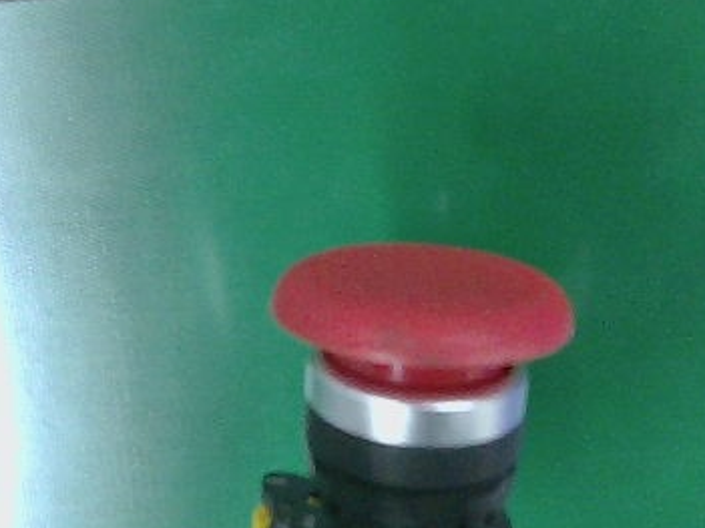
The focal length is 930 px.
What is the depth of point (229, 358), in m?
0.196
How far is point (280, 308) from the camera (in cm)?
13.3
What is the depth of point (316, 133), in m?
0.182
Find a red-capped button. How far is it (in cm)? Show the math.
Position in the image: (400, 314)
Opposite edges: (276, 317), (573, 317)
Apparent size = 573 − 276 = 297 px
Physical size ≈ 4.1 cm
Depth = focal length × physical size ÷ apparent size = 930 × 4.1 ÷ 297 = 12.8 cm
